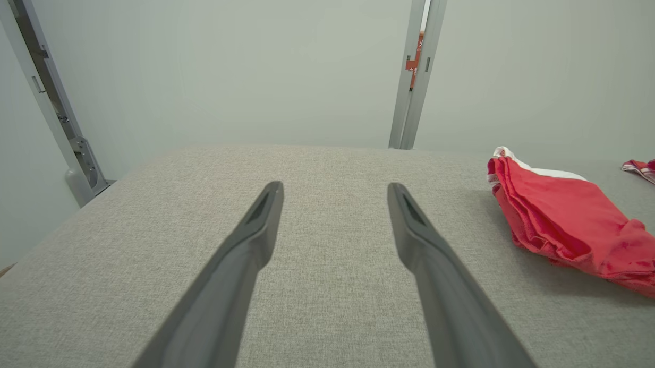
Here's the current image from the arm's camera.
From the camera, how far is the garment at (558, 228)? Approximately 22.3 cm.
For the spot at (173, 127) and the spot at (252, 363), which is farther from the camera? The spot at (173, 127).
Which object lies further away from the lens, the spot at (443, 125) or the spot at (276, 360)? The spot at (443, 125).
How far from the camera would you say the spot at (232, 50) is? Approximately 65.9 cm.
